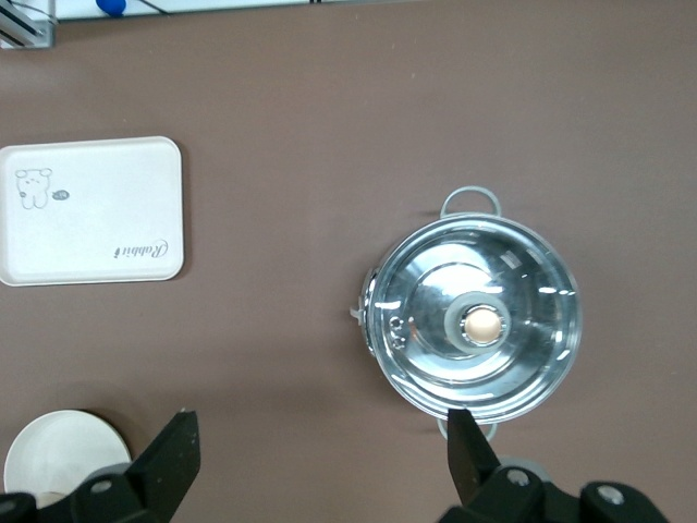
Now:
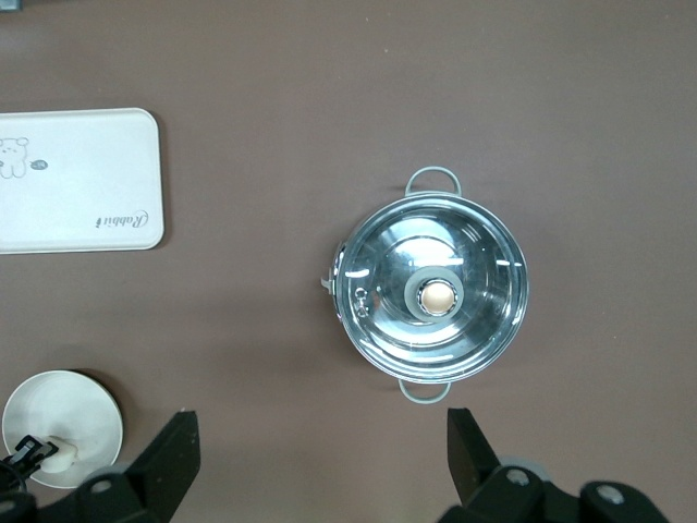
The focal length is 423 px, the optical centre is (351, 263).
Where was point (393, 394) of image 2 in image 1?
[429, 437]
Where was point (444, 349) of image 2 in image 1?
[486, 385]
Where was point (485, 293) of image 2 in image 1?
[528, 324]
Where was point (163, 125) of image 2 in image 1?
[187, 153]
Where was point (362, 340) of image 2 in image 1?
[396, 376]
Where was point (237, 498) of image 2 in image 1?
out of view
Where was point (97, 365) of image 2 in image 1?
[108, 404]
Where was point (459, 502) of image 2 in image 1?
on the gripper
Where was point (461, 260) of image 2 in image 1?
[500, 289]
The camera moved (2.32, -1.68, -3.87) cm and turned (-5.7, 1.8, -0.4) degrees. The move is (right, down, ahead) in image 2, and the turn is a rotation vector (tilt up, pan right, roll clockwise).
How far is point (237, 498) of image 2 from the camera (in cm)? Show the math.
Same point in image 1: out of view, so can't triangulate
Estimated depth ≈ 69.9 cm
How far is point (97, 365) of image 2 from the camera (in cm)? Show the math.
Same point in image 1: (108, 404)
Lens distortion: small
With the camera's turn undone = (108, 404) rotated by (5.7, -1.8, 0.4) degrees = (96, 359)
Parallax in y = 359 − 365 = -6 px, too small to triangulate
Estimated depth ≈ 69.4 cm
